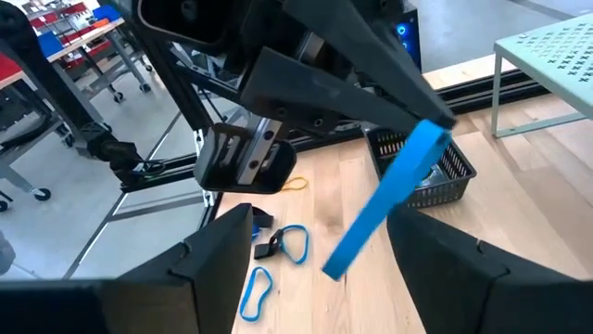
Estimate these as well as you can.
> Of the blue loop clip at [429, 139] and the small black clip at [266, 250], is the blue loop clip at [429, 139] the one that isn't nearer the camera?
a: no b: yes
a
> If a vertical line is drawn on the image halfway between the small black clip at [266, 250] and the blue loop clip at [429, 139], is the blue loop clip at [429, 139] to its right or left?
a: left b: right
b
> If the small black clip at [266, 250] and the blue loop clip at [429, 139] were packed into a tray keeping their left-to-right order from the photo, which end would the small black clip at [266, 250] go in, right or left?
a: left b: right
a
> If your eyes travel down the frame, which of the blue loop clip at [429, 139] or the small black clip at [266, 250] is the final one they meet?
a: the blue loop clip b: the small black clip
b
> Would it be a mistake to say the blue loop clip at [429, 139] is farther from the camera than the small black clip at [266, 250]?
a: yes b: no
a
